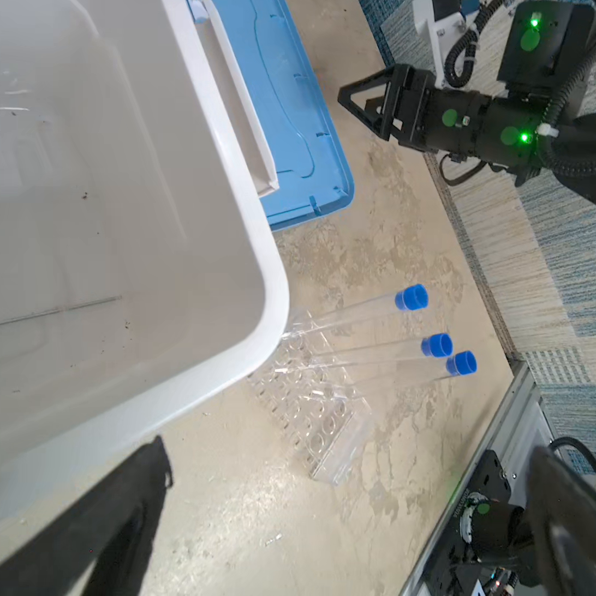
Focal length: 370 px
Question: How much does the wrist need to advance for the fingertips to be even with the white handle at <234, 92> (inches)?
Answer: 5.3 inches

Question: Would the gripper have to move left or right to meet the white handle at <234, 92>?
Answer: left

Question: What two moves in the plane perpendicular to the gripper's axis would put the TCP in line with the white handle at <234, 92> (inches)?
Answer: 2.1 inches to the left; 2.9 inches up

